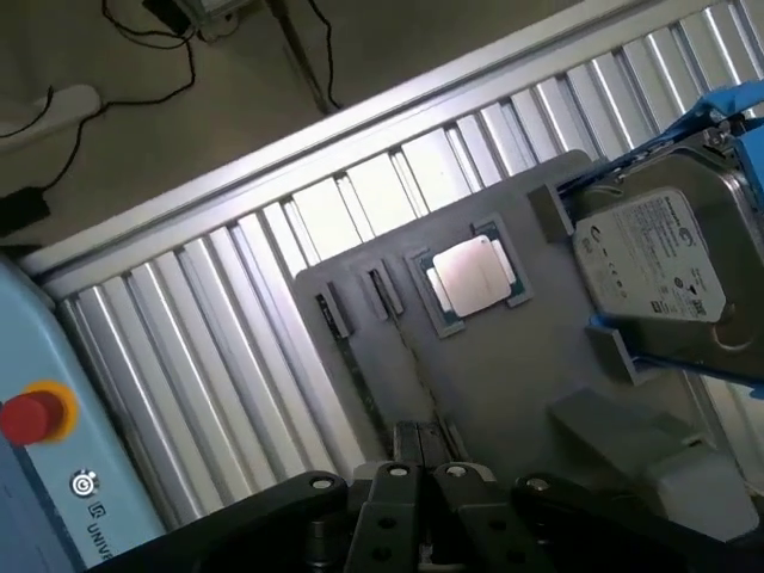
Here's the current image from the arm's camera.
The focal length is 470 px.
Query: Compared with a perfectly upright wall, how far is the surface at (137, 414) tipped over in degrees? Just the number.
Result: 90
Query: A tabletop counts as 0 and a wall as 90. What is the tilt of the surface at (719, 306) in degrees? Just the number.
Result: 88
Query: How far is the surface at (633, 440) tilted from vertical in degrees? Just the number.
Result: 6
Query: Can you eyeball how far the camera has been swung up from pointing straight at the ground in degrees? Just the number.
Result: 1
